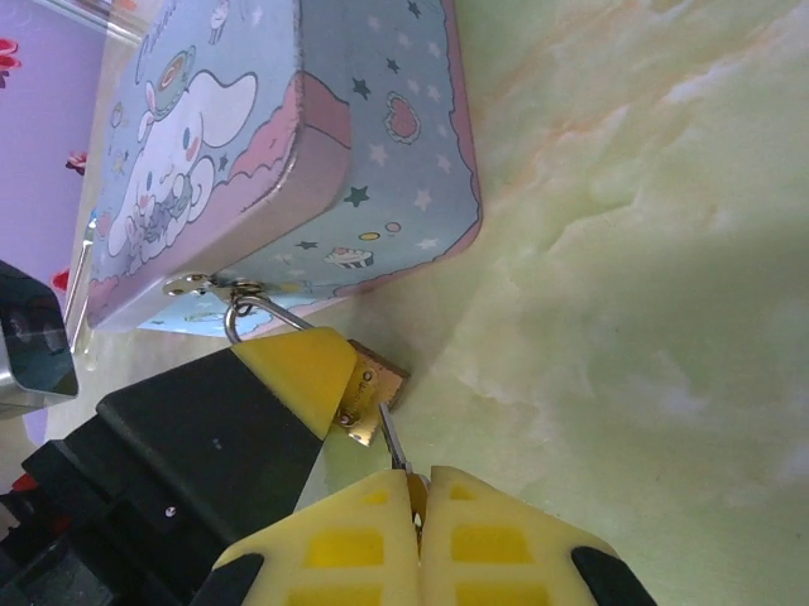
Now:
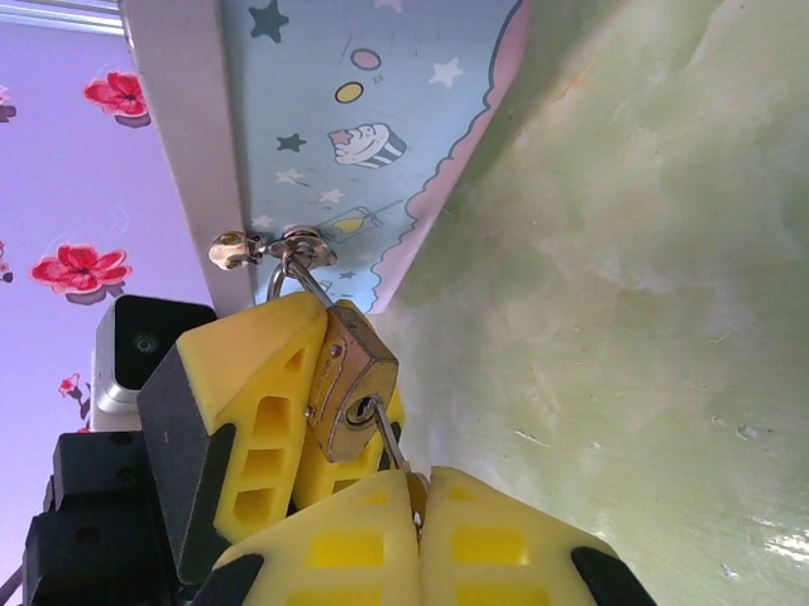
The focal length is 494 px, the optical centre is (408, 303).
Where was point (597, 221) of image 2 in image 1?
[466, 337]
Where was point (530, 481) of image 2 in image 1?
hidden
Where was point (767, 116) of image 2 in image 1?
[588, 304]
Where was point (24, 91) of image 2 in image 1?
out of view
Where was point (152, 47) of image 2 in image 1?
moved
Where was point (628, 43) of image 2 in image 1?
[512, 220]
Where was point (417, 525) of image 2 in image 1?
on the gripper
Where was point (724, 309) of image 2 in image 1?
[543, 424]
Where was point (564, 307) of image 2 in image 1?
[426, 397]
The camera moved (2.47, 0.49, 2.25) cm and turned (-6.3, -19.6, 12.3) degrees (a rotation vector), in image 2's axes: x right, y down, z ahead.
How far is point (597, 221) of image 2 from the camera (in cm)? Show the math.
In image 1: (466, 337)
Lens distortion: small
Without the rotation = (466, 337) rotated by (6.3, 19.6, -12.3) degrees = (652, 249)
Disparity in x = 652 − 597 = 55 px
Pixels from centre = 652 − 408 = 244 px
Depth = (focal length × move right − pixels from centre × move ahead) / disparity = (494 × 2.47 − 244 × 2.25) / 55 = (1220.18 − 549) / 55 = 671.18 / 55 = 12.2 cm
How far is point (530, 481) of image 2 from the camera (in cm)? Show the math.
In image 1: hidden, so can't triangulate
Depth ≈ 16.1 cm
